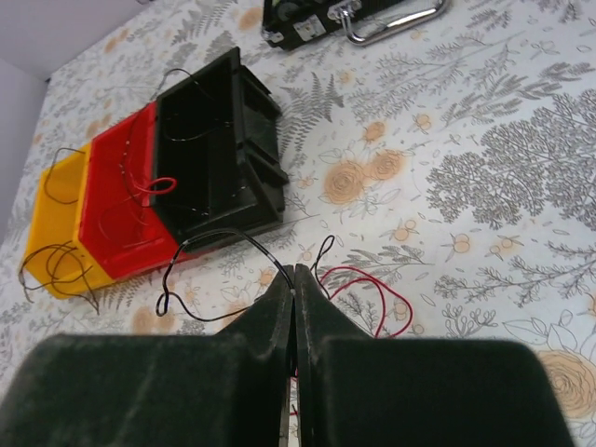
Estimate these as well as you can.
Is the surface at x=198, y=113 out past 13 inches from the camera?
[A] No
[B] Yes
B
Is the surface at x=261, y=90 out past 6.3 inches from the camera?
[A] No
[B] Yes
B
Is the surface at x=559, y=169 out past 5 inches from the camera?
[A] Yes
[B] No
A
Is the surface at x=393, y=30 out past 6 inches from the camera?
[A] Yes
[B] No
A
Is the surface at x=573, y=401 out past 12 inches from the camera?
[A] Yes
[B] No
B
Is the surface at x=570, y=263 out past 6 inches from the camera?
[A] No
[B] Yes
B
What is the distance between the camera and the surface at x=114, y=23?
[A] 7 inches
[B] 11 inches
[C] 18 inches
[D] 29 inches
D
